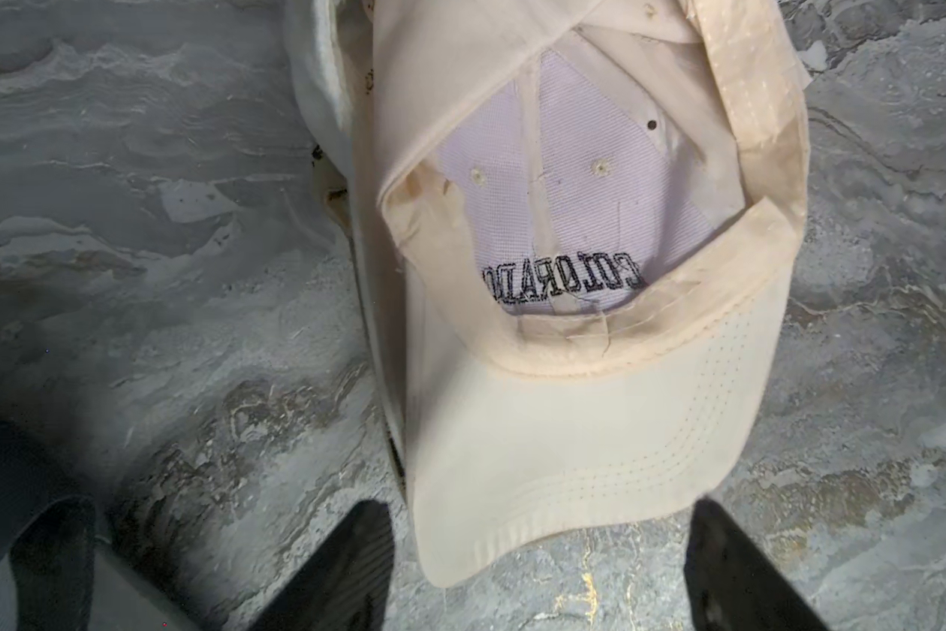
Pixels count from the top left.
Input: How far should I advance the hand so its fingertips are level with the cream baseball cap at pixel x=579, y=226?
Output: 14.4 cm.
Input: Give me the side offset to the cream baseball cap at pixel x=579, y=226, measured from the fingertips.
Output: 1.8 cm to the right.
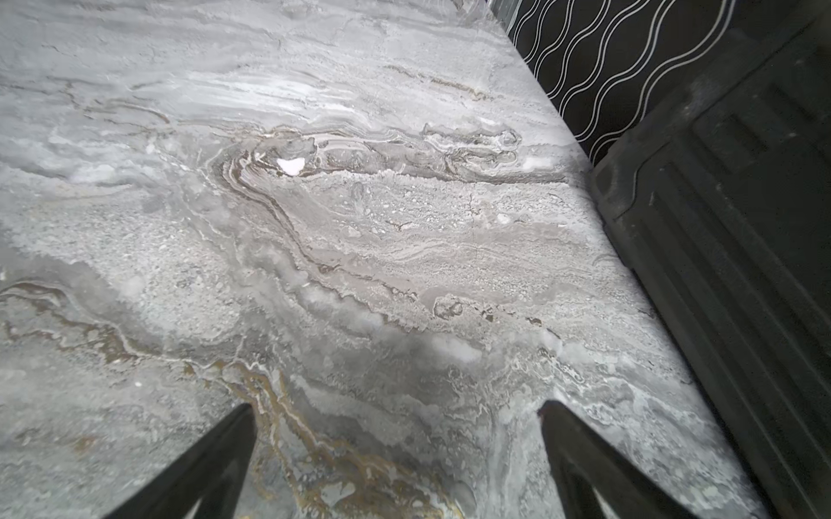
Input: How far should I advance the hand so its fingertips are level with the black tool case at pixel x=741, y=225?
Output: 8.8 cm.
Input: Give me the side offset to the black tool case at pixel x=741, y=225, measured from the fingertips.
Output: 18.6 cm to the right.
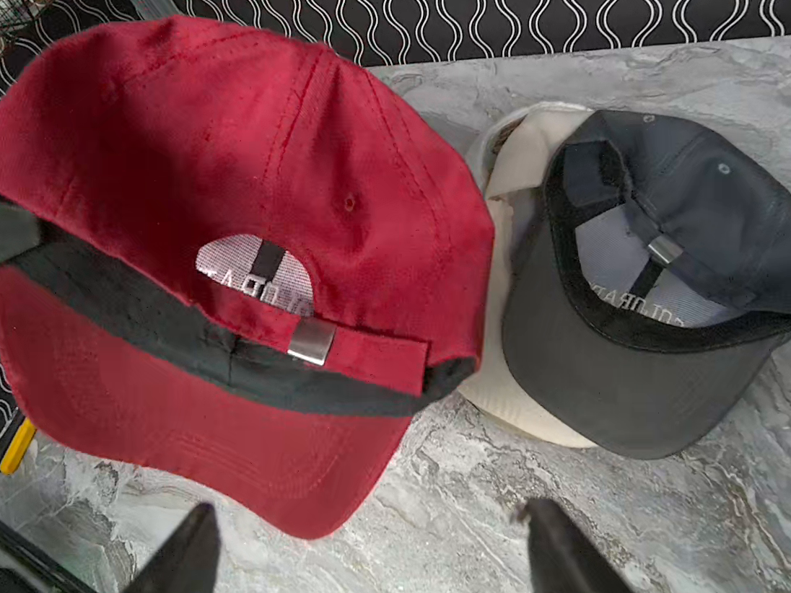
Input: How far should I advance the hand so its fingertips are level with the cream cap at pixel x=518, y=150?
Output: 34.8 cm.
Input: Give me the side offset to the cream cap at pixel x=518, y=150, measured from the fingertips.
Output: 11.7 cm to the right.
